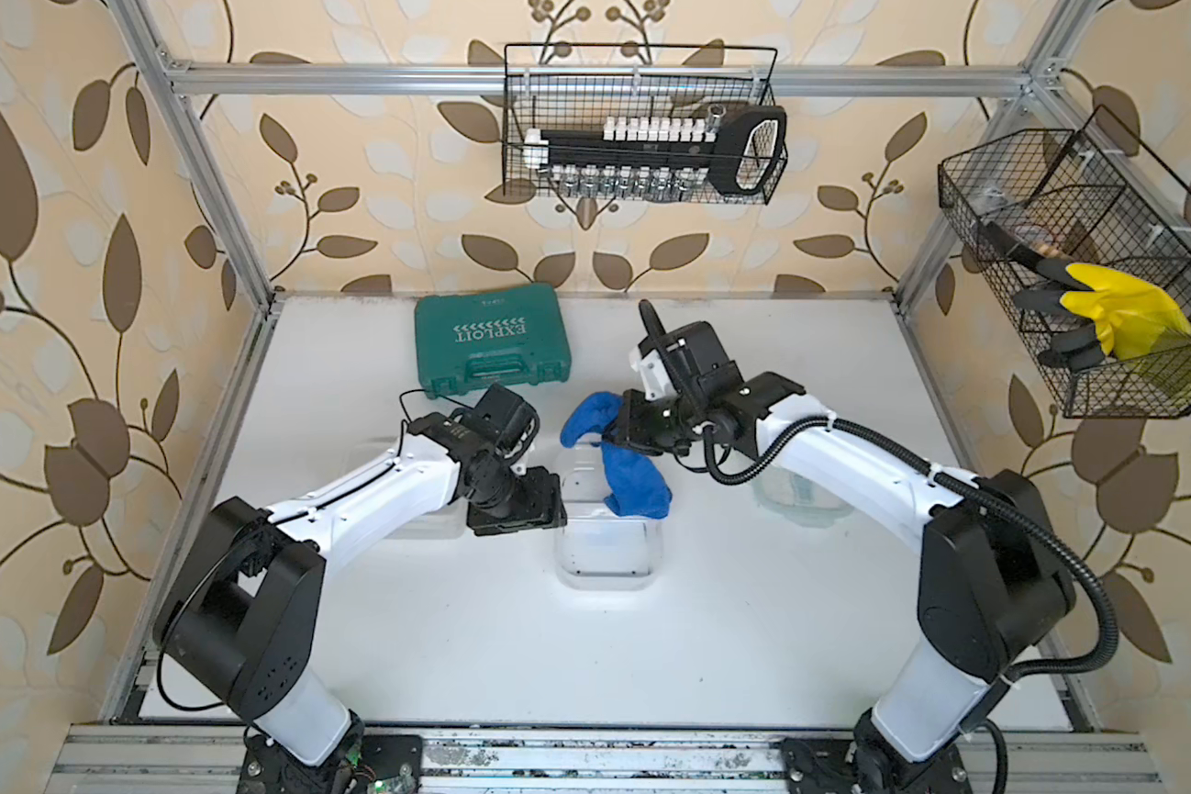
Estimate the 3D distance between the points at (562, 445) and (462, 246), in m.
0.464
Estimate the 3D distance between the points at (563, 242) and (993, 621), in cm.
86.0
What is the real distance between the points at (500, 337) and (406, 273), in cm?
25.2
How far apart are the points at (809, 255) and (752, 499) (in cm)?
48.0
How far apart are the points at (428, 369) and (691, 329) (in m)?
0.494
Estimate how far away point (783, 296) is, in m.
1.269
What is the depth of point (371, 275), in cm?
123.3
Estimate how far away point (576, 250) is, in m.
1.189
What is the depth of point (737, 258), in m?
1.207
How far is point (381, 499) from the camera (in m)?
0.541
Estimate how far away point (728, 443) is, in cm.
65.1
